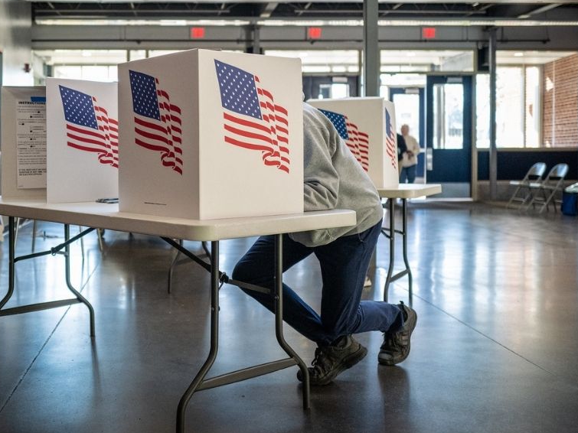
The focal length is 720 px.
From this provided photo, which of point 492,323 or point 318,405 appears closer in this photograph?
point 318,405

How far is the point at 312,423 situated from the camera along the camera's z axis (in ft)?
8.20

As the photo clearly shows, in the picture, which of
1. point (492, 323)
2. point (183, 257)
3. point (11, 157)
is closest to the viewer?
point (11, 157)

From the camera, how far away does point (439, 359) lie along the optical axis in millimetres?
3309

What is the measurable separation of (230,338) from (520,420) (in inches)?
61.4

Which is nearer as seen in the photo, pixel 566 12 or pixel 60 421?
pixel 60 421

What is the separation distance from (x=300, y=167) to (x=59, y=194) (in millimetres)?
1083

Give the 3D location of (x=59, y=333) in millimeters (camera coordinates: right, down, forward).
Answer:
(-1200, 614, 3694)

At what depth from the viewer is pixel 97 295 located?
15.5 feet

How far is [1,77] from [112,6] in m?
4.55

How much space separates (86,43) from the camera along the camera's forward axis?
13095mm

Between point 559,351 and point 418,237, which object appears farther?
point 418,237

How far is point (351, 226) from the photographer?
97.8 inches

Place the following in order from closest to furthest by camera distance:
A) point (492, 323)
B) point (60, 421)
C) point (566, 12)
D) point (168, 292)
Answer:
point (60, 421) < point (492, 323) < point (168, 292) < point (566, 12)

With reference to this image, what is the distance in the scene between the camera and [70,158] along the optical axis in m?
2.89

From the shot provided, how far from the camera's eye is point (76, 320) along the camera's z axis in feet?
13.1

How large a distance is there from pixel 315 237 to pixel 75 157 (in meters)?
1.13

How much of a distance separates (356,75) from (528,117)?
4464mm

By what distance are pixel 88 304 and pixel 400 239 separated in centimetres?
488

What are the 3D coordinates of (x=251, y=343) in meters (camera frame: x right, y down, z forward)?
(-0.19, 0.63, 3.55)

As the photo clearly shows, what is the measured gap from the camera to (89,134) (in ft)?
9.63

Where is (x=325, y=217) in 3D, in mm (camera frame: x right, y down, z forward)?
(118, 4, 2320)

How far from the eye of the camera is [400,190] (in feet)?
13.7
